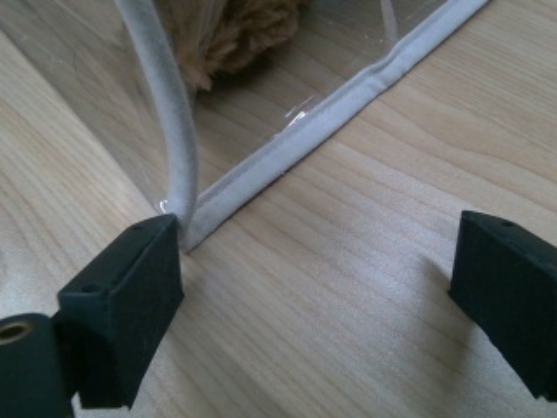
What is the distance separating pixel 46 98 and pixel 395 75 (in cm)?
13.1

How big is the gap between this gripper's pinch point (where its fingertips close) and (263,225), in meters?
0.02

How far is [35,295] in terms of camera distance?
10.4 centimetres

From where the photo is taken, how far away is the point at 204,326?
101mm

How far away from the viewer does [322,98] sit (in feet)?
0.46

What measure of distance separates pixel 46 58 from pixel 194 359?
0.434ft

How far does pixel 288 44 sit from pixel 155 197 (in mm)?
84

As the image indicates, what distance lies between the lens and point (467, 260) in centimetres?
8.7

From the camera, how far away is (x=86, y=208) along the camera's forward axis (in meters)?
0.12

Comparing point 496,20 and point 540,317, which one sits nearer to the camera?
point 540,317

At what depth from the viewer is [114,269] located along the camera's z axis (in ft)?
0.21

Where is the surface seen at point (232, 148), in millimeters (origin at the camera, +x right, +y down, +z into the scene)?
(-16, -20, 129)

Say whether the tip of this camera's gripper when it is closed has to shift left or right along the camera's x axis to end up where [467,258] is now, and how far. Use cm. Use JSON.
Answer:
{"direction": "right", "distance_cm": 3.3}

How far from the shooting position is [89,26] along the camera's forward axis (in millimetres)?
160

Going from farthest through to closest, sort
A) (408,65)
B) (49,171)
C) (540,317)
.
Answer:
1. (408,65)
2. (49,171)
3. (540,317)

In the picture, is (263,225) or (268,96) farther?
(268,96)

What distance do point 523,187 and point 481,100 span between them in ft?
0.13

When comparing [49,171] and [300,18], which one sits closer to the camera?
[49,171]

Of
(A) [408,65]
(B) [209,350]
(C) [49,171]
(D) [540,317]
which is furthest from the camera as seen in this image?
(A) [408,65]

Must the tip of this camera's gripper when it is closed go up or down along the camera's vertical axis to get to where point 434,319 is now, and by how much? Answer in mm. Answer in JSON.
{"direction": "down", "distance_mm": 22}

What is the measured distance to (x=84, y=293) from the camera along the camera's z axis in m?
0.06

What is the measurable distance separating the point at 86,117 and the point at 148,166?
3.4 centimetres

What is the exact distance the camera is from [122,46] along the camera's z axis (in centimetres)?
15.3

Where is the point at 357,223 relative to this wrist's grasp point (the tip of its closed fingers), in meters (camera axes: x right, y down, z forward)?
(0.013, -0.004, 0.004)

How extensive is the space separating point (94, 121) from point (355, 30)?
110 mm

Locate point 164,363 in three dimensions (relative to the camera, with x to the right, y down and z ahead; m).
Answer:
(-0.029, 0.039, 0.097)

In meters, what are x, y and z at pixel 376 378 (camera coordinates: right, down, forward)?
(0.025, 0.043, 0.095)
